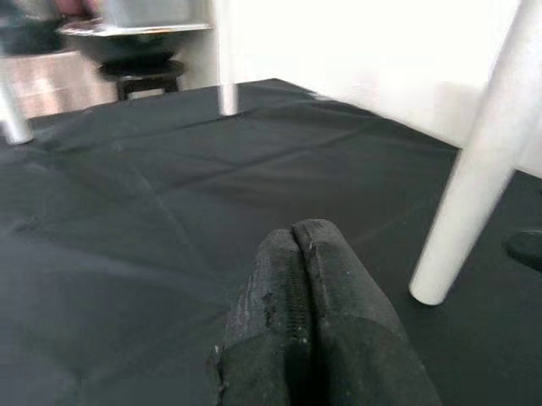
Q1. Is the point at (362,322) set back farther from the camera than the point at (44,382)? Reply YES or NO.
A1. NO

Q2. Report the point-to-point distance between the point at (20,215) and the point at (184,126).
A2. 0.264 m

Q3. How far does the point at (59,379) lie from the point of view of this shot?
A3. 0.204 m

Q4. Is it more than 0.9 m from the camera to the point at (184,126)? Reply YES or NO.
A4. NO

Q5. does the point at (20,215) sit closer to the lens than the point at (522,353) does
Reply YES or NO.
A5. NO

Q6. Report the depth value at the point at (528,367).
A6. 0.226 m

